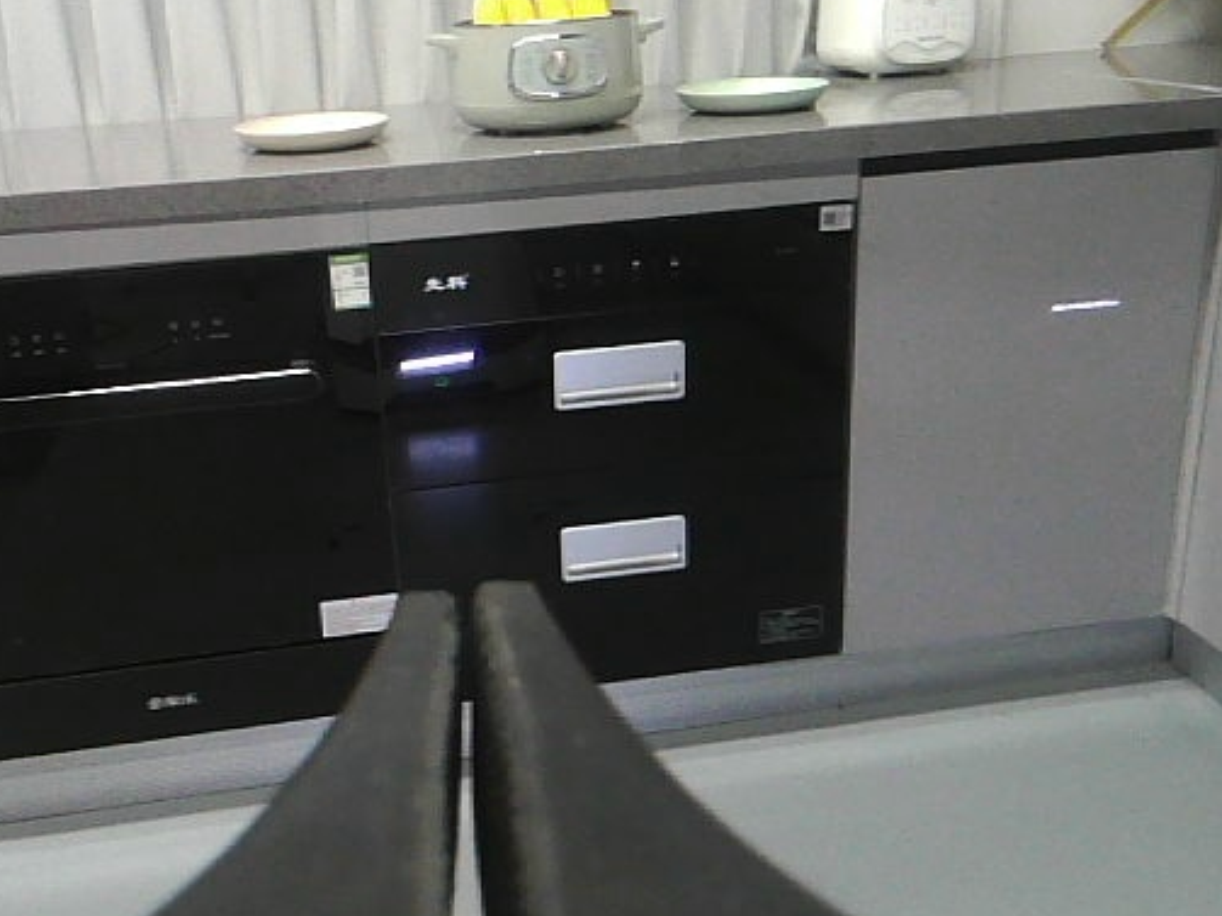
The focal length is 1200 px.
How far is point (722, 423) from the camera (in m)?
1.505
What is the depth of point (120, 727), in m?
1.515
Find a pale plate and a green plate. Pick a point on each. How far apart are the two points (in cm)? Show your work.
Pale plate: at (312, 127), depth ≈ 158.9 cm
Green plate: at (754, 93), depth ≈ 154.0 cm
Gap in the image plane ≈ 57.1 cm
Depth gap = 158.9 - 154.0 = 4.9 cm
Distance = √(gap in the image plane² + depth gap²) = √(57.1² + 4.9²) = 57.3 cm
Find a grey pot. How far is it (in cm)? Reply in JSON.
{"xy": [542, 74], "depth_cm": 143.5}
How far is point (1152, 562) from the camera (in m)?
1.648
